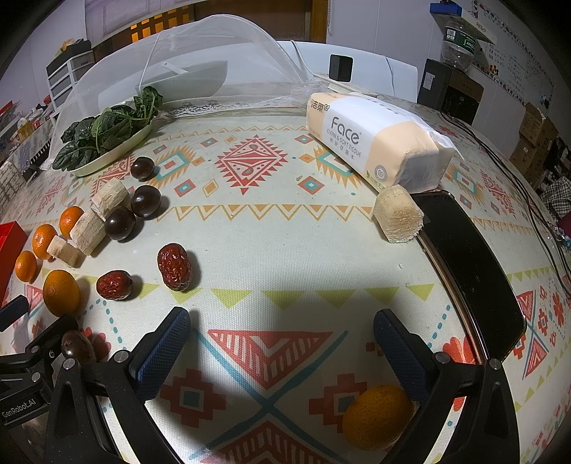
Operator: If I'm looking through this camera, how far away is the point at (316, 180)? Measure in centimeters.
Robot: Maybe 18 centimeters.
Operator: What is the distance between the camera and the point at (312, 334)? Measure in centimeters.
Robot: Close to 11 centimeters.
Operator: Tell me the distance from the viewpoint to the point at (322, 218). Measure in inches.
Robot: Its depth is about 6 inches.
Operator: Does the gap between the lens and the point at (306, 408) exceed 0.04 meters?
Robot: Yes
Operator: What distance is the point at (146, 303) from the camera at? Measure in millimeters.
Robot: Its depth is about 116 millimeters.
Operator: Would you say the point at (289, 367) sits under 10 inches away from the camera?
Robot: Yes
